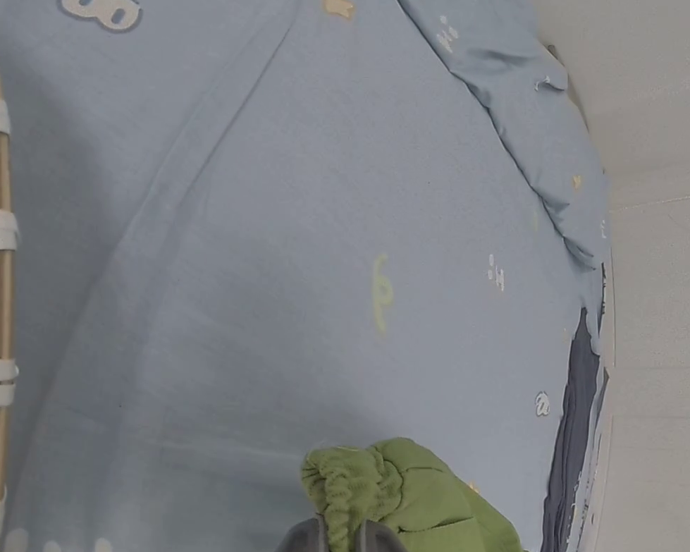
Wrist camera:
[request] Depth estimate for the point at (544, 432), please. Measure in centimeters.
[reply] ~47.5 centimeters
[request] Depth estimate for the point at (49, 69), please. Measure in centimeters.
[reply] ~12.2 centimeters
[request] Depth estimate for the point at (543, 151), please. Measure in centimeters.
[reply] ~52.2 centimeters
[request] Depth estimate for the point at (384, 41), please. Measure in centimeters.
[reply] ~30.9 centimeters
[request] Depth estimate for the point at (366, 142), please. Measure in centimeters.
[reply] ~26.2 centimeters
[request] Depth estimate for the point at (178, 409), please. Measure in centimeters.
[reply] ~14.0 centimeters
